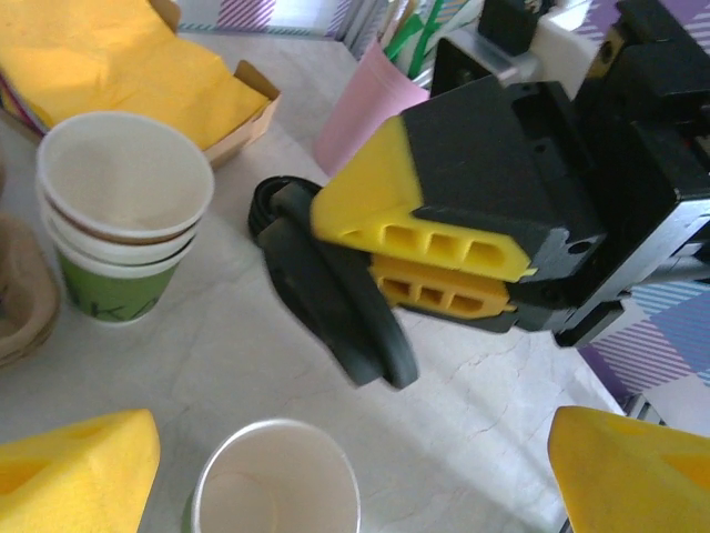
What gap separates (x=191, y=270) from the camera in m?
0.384

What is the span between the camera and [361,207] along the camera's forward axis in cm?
12.2

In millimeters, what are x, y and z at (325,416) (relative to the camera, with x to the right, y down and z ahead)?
(-20, 127, 372)

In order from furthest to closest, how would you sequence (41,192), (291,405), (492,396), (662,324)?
(662,324) > (492,396) > (291,405) > (41,192)

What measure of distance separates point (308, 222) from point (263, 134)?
417 mm

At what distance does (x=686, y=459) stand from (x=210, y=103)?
47.3 cm

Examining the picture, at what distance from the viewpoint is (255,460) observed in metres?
0.280

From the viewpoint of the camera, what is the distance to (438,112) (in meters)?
0.124

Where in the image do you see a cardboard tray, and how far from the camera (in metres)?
(235, 140), 0.439 metres

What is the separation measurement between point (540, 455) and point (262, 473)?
32.0 cm

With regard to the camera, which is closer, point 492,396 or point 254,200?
point 254,200

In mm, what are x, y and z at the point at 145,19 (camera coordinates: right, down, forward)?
(-217, -266, 462)

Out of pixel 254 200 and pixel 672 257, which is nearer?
pixel 672 257

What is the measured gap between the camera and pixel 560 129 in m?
0.130

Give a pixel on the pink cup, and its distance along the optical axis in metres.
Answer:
[365,107], 0.462 metres

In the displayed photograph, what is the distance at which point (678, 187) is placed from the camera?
0.093 m

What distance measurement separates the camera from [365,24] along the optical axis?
0.738m

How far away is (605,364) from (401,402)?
39.7cm

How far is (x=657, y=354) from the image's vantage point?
1.924ft
